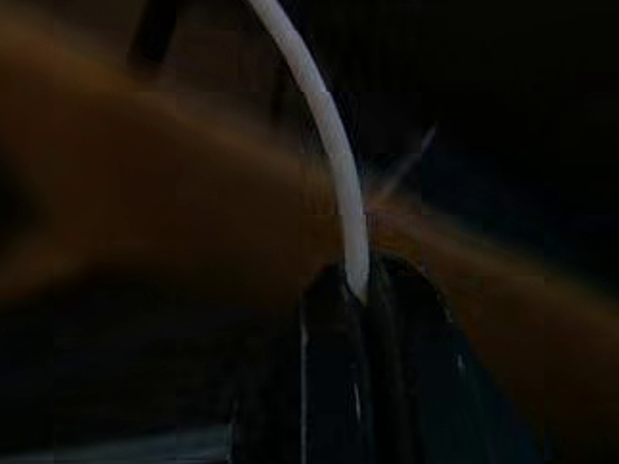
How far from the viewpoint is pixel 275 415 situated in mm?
79

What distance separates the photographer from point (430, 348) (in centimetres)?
8.3

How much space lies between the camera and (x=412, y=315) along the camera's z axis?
8.8cm

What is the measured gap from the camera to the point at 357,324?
0.310 ft

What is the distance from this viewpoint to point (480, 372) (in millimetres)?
82

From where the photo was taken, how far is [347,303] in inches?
3.90

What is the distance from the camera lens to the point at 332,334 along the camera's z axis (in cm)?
9.1

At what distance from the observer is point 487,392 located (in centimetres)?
8.0
